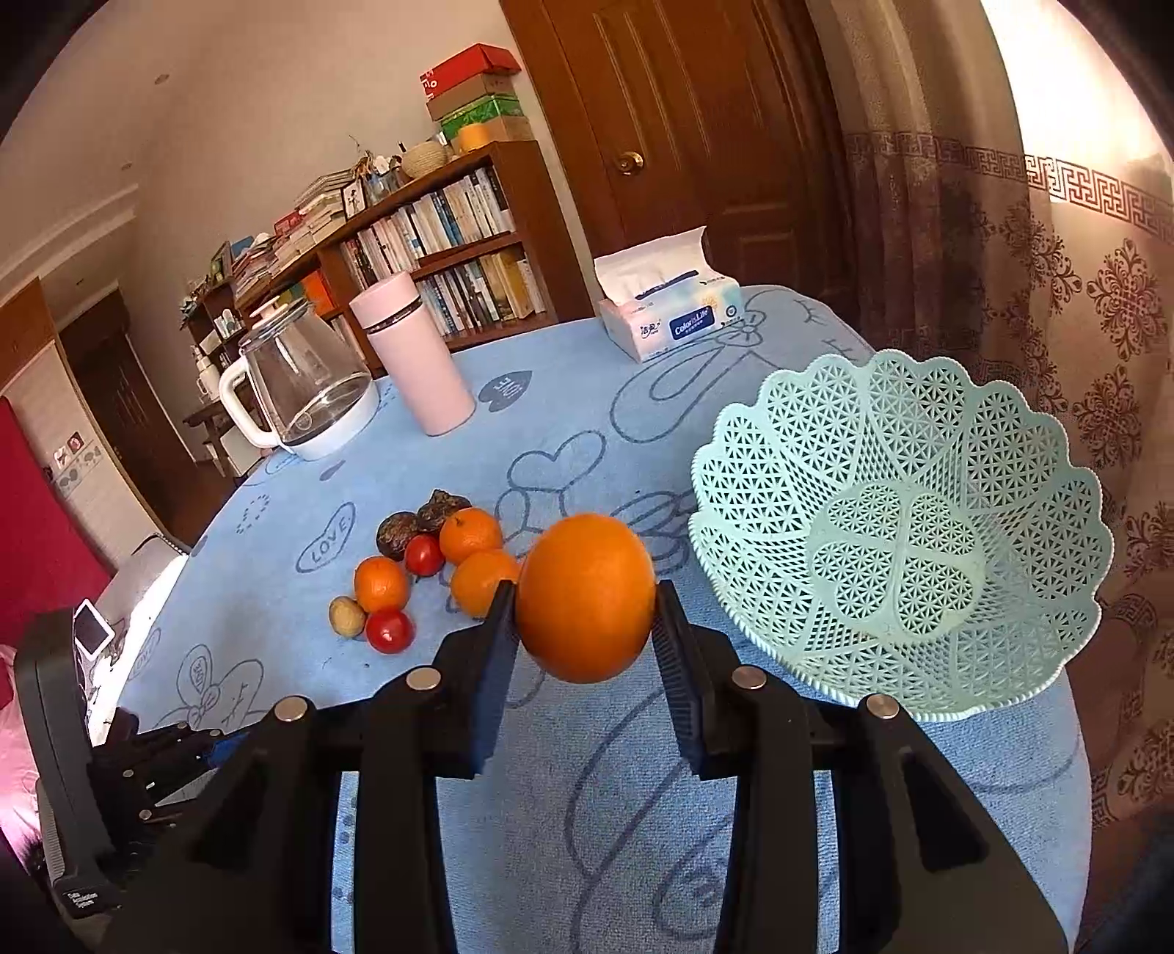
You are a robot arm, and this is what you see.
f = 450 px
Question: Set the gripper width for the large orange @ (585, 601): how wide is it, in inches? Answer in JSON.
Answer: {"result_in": 1.4}

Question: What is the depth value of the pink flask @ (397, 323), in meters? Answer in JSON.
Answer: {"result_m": 0.363}

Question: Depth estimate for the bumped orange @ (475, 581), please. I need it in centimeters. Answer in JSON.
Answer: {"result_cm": 23.3}

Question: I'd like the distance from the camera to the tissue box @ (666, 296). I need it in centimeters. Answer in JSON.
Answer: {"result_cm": 39.8}

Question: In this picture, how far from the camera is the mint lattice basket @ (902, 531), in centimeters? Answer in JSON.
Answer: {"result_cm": 19.2}

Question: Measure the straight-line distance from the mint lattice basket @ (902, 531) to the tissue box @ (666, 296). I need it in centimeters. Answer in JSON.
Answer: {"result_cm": 30.1}

